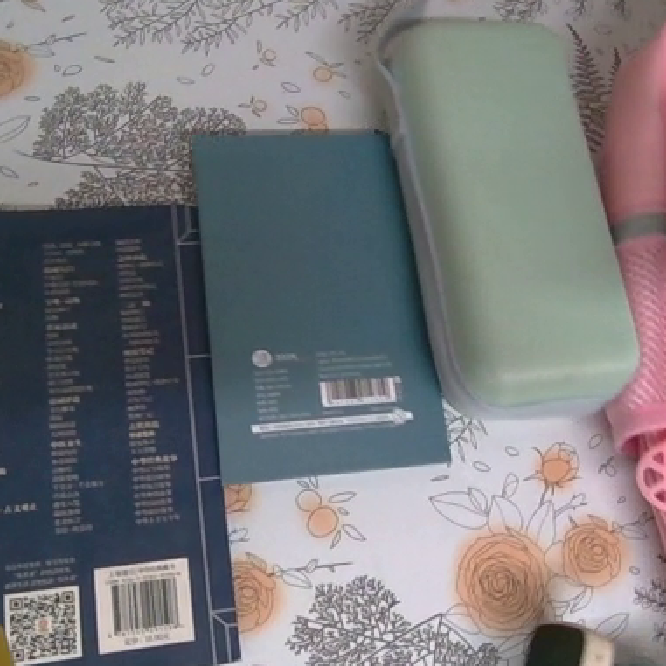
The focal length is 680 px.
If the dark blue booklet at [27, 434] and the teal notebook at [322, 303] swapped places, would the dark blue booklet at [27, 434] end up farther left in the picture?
no
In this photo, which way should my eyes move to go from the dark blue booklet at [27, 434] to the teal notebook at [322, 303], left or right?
right
